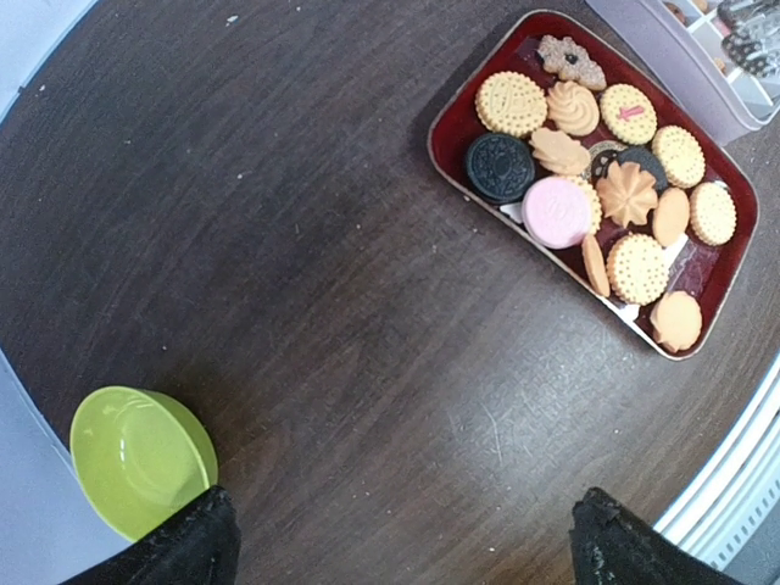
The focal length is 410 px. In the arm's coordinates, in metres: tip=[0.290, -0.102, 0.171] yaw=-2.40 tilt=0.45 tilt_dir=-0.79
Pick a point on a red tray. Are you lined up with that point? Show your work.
Red tray: pixel (705, 271)
Spot straight below the gripper: (409, 394)
Offset right in the picture ~ 0.225 m
Offset up in the picture ~ 0.083 m
Picture right, in the arm's axes = (cos(yaw), sin(yaw)) = (cos(-2.40), sin(-2.40)) = (-0.737, -0.675)
Picture up, in the arm's axes = (-sin(yaw), cos(yaw)) = (0.675, -0.737)
Move = offset right * picture right + offset up * picture up = 0.225 * (-0.737, -0.675) + 0.083 * (0.675, -0.737) = (-0.110, -0.213) m
Target = tip + move = (0.290, -0.102) + (-0.110, -0.213) = (0.180, -0.315) m
Distance to move = sqrt((-0.110)**2 + (-0.213)**2) = 0.240 m
Lined up (within 0.02 m)? 0.240 >= 0.02, so no
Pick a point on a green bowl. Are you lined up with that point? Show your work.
Green bowl: pixel (144, 457)
Spot straight below the gripper: (409, 394)
Offset right in the picture ~ -0.190 m
Offset up in the picture ~ -0.054 m
Picture right, in the arm's axes = (cos(yaw), sin(yaw)) = (cos(-2.40), sin(-2.40)) = (-0.737, -0.675)
Picture up, in the arm's axes = (-sin(yaw), cos(yaw)) = (0.675, -0.737)
Move = offset right * picture right + offset up * picture up = -0.190 * (-0.737, -0.675) + (-0.054) * (0.675, -0.737) = (0.104, 0.168) m
Target = tip + move = (0.290, -0.102) + (0.104, 0.168) = (0.394, 0.066) m
Distance to move = sqrt(0.104**2 + 0.168**2) = 0.198 m
Lined up (within 0.02 m)? 0.198 >= 0.02, so no
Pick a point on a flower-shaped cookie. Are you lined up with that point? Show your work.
Flower-shaped cookie: pixel (564, 57)
Spot straight below the gripper: (409, 394)
Offset right in the picture ~ 0.112 m
Offset up in the picture ~ 0.233 m
Picture right, in the arm's axes = (cos(yaw), sin(yaw)) = (cos(-2.40), sin(-2.40)) = (-0.737, -0.675)
Picture up, in the arm's axes = (-sin(yaw), cos(yaw)) = (0.675, -0.737)
Move = offset right * picture right + offset up * picture up = 0.112 * (-0.737, -0.675) + 0.233 * (0.675, -0.737) = (0.075, -0.247) m
Target = tip + move = (0.290, -0.102) + (0.075, -0.247) = (0.365, -0.349) m
Distance to move = sqrt(0.075**2 + (-0.247)**2) = 0.258 m
Lined up (within 0.02 m)? 0.258 >= 0.02, so no
